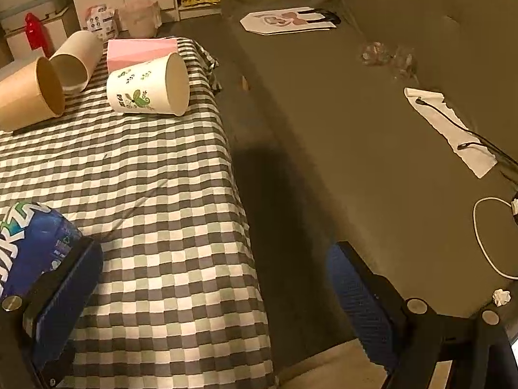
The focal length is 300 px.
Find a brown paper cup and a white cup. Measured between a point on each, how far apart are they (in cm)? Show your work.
Brown paper cup: at (31, 96), depth ≈ 31.0 cm
White cup: at (152, 87), depth ≈ 29.9 cm
Offset in the image plane ≈ 16.0 cm
Depth offset = 31.0 - 29.9 = 1.1 cm
Straight-line distance = √(offset in the image plane² + depth offset²) = √(16.0² + 1.1²) = 16.0 cm
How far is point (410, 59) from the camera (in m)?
0.718
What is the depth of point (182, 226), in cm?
23.6
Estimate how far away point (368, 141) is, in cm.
57.8
